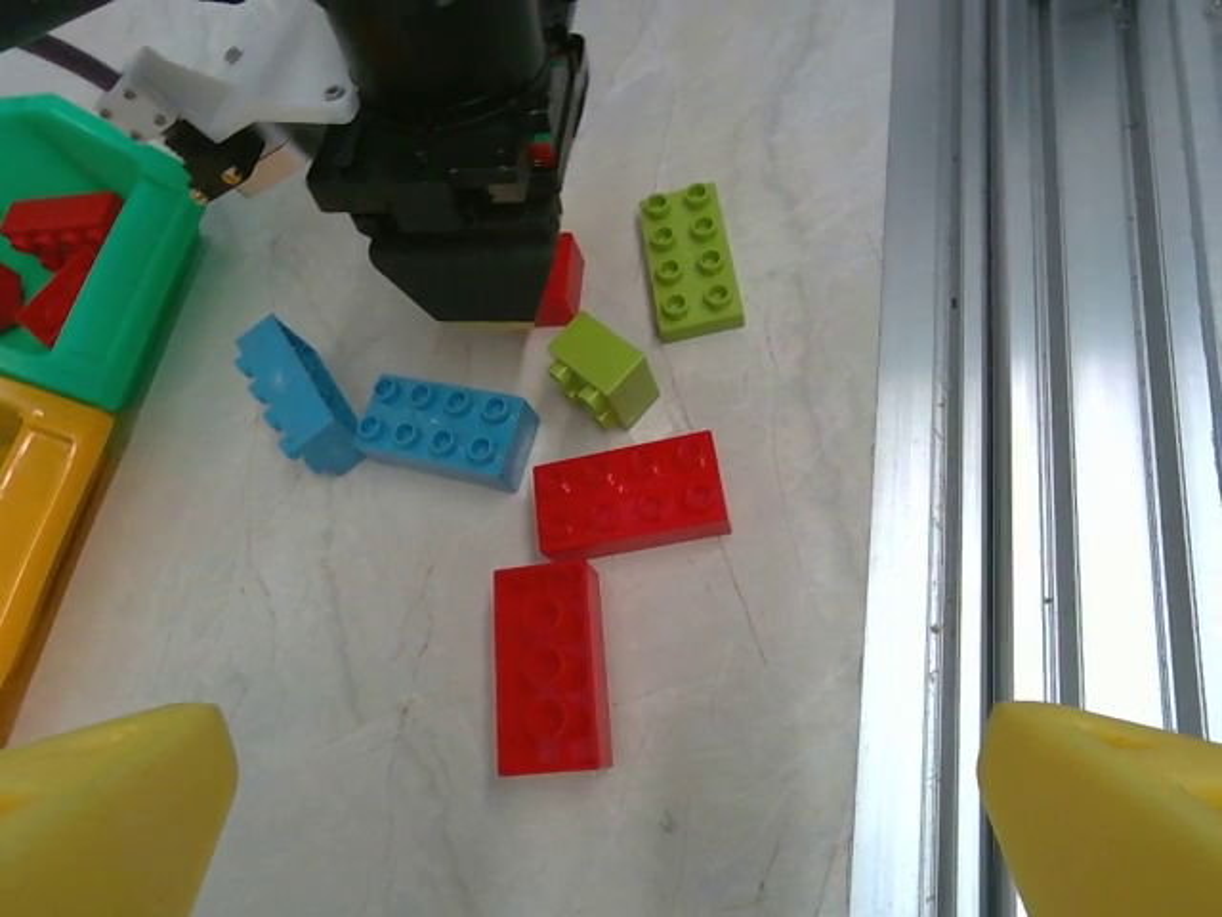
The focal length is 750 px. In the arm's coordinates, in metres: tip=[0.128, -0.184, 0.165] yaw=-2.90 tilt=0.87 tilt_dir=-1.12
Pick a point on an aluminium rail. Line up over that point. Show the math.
Aluminium rail: pixel (957, 478)
Spot straight below the gripper: (727, 759)
Offset right in the image ≈ 0.082 m
Offset up in the image ≈ 0.087 m
Image right, in the arm's axes = (cos(yaw), sin(yaw)) = (cos(-2.90), sin(-2.90)) = (-0.971, -0.239)
Image up, in the arm's axes = (-sin(yaw), cos(yaw)) = (0.239, -0.971)
Move = offset right × image right + offset up × image up = 0.082 × (-0.971, -0.239) + 0.087 × (0.239, -0.971) = (-0.059, -0.104) m
New position = tip + move = (0.128, -0.184) + (-0.059, -0.104) = (0.069, -0.288) m
Length of the move = √((-0.059)² + (-0.104)²) = 0.120 m
Lined up before the move (within 0.02 m)? 0.120 ≥ 0.02, so no
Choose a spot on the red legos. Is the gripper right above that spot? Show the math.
Red legos: pixel (554, 665)
Spot straight below the gripper: (727, 759)
Offset right in the image ≈ -0.050 m
Offset up in the image ≈ 0.028 m
Image right, in the arm's axes = (cos(yaw), sin(yaw)) = (cos(-2.90), sin(-2.90)) = (-0.971, -0.239)
Image up, in the arm's axes = (-sin(yaw), cos(yaw)) = (0.239, -0.971)
Move = offset right × image right + offset up × image up = -0.050 × (-0.971, -0.239) + 0.028 × (0.239, -0.971) = (0.055, -0.015) m
New position = tip + move = (0.128, -0.184) + (0.055, -0.015) = (0.183, -0.199) m
Length of the move = √(0.055² + (-0.015)²) = 0.057 m
Lined up (within 0.02 m)? 0.057 ≥ 0.02, so no
